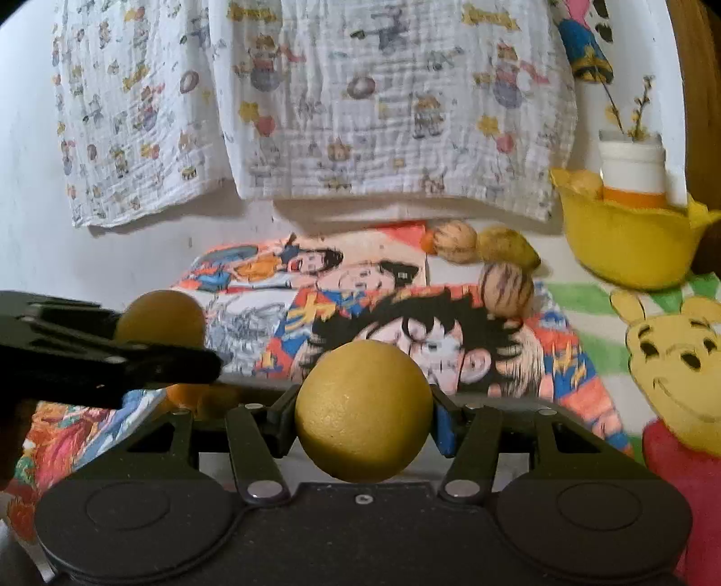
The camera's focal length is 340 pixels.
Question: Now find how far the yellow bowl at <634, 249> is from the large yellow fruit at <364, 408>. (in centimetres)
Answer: 31.0 cm

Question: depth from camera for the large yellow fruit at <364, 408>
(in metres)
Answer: 0.103 m

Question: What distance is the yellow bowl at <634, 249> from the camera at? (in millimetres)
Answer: 245 mm

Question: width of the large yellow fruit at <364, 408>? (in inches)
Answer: 1.8 in

